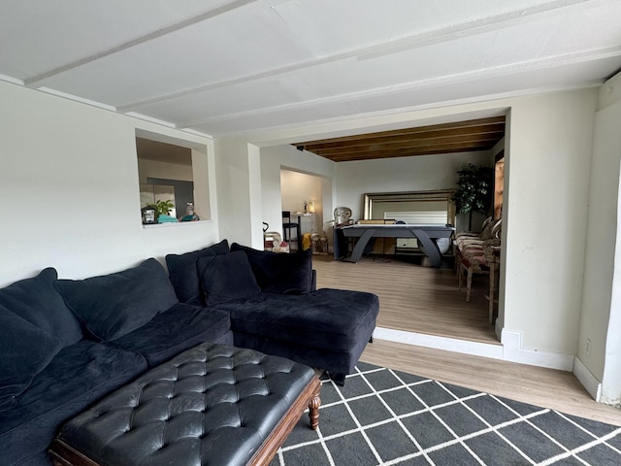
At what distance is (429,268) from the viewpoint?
5.38m

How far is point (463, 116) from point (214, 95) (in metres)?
2.02

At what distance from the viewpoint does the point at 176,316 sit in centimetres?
219

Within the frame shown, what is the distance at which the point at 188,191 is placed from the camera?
24.0 ft

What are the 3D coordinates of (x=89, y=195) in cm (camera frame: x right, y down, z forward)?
(-174, -29, 226)

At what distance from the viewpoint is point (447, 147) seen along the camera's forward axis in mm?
5461

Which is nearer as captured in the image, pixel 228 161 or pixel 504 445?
pixel 504 445

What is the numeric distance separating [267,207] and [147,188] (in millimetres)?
3151

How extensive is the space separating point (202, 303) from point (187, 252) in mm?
623

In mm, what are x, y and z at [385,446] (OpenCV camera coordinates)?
(400, 1133, 1521)

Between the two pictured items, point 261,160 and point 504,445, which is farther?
point 261,160

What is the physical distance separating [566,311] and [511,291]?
37 cm

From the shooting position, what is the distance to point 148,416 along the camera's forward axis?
1202 mm

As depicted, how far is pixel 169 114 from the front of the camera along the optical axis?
2547 mm

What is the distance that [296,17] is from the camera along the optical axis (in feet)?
4.13

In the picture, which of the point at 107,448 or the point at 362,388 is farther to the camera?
the point at 362,388

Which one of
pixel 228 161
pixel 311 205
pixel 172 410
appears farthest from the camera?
pixel 311 205

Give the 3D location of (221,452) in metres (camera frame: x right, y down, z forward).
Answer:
(-0.32, 0.79, 1.03)

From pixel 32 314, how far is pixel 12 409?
57cm

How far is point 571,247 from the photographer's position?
2113mm

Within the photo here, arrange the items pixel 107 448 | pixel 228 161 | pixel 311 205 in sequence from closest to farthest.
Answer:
1. pixel 107 448
2. pixel 228 161
3. pixel 311 205

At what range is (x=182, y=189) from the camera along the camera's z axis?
23.4 feet

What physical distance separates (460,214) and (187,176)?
6.54 meters
